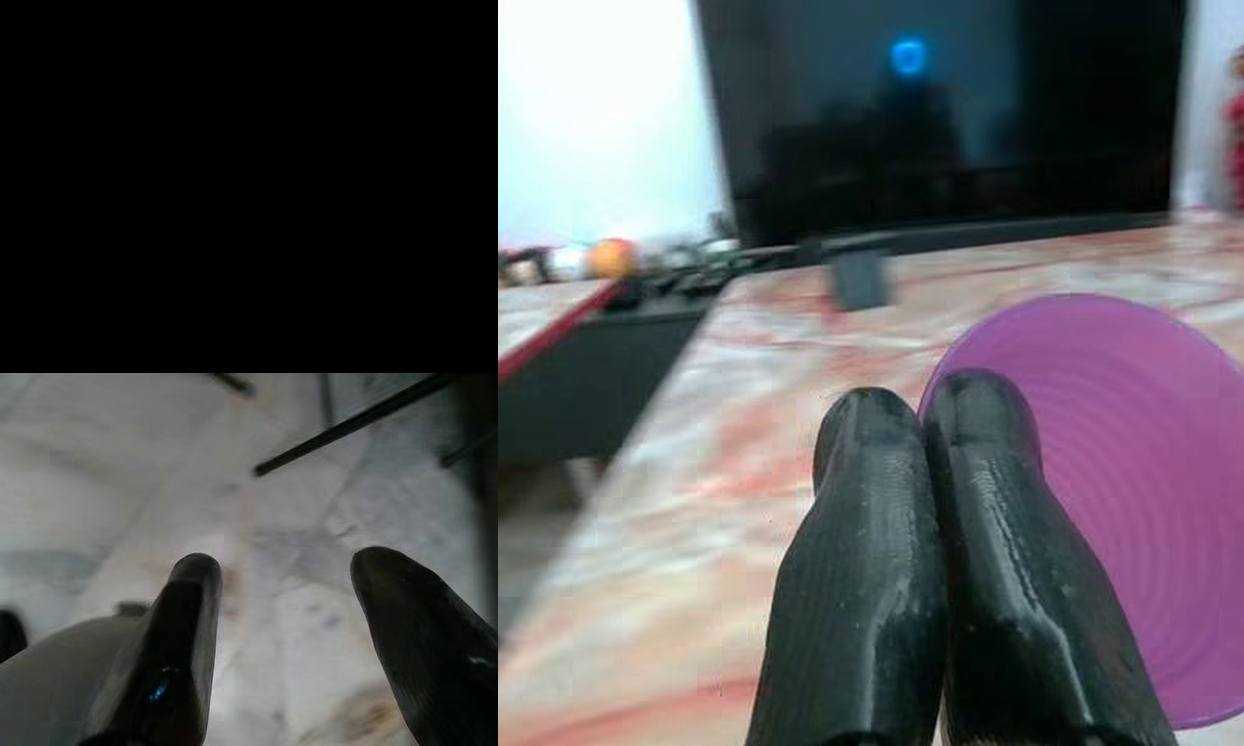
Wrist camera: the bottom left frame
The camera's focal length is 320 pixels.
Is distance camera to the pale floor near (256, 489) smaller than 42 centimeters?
No.

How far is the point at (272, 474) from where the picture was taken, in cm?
About 66.2 centimeters from the camera.

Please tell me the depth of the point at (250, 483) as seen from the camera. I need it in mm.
It's about 652 millimeters away.

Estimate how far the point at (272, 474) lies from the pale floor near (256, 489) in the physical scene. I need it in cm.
Estimated: 4.7 centimeters.

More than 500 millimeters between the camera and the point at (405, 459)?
Yes.

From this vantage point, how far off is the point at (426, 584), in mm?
It's 72 millimeters away.

